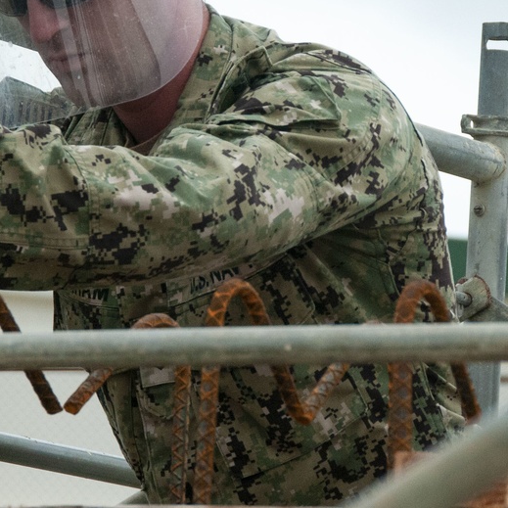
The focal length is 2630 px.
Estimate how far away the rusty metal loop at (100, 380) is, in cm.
411.7
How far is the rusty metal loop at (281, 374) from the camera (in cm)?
402.3
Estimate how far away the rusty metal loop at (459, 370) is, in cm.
383.4
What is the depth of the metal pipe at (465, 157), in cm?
860.9
